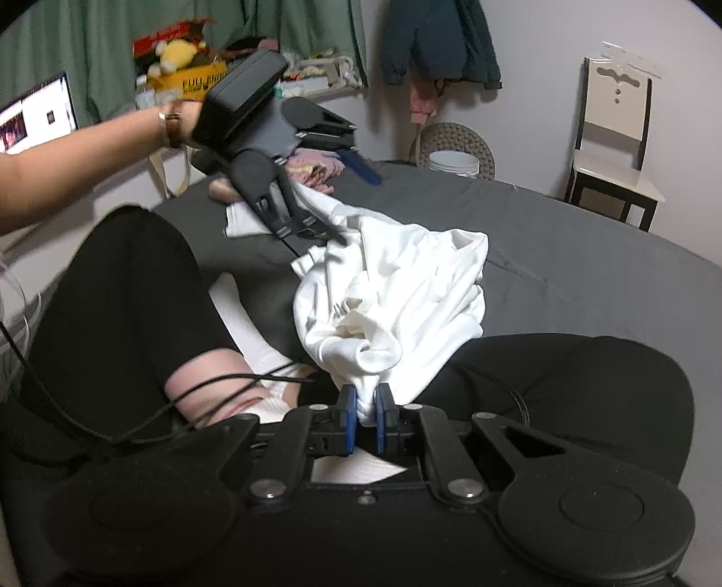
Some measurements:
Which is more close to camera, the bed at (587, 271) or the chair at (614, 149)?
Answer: Between the chair at (614, 149) and the bed at (587, 271), the nearer to the camera turns out to be the bed.
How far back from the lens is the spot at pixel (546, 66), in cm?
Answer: The camera sees the spot at pixel (546, 66) at a depth of 116.0 centimetres.
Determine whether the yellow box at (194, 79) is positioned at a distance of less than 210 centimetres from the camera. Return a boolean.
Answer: True
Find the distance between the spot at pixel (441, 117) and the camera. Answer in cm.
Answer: The distance between the lens and the spot at pixel (441, 117) is 165.6 centimetres.
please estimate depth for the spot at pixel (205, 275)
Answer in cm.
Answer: Relative to the camera, the spot at pixel (205, 275) sits at a depth of 51.0 centimetres.
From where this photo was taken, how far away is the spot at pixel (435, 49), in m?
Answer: From the viewpoint of this photo, the spot at pixel (435, 49) is 1.080 metres away.
